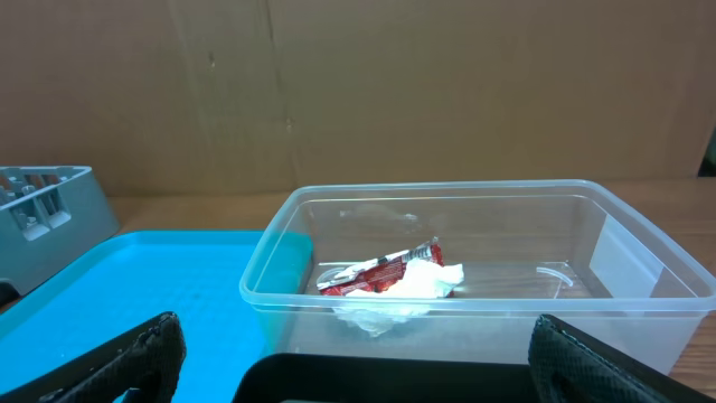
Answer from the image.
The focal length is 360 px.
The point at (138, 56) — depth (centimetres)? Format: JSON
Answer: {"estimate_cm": 56.7}
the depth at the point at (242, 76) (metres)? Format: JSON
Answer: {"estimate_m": 0.568}
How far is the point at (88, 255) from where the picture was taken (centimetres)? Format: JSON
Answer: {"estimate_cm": 47.0}
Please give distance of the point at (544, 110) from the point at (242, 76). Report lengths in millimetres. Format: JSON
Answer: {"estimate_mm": 473}
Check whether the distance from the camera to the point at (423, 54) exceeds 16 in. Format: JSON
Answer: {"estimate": true}
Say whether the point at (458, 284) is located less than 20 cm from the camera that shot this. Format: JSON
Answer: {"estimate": false}
